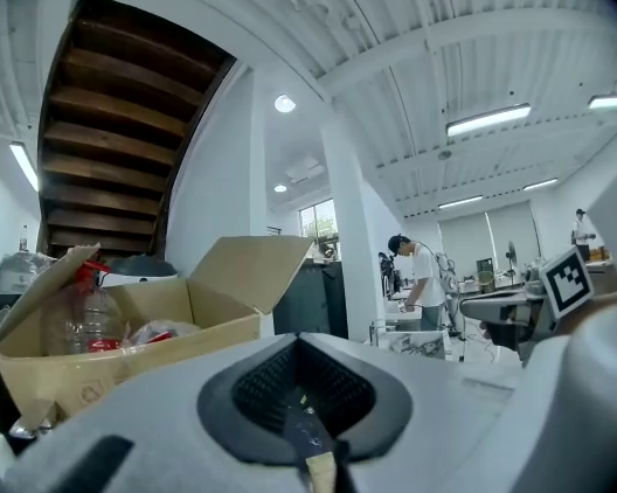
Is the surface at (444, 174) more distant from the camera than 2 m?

Yes.

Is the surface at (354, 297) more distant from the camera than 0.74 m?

Yes.

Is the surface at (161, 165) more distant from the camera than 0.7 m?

Yes.

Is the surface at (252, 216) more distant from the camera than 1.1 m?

No.

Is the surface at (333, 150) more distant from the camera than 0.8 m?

Yes.

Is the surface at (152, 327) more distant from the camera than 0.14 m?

Yes.

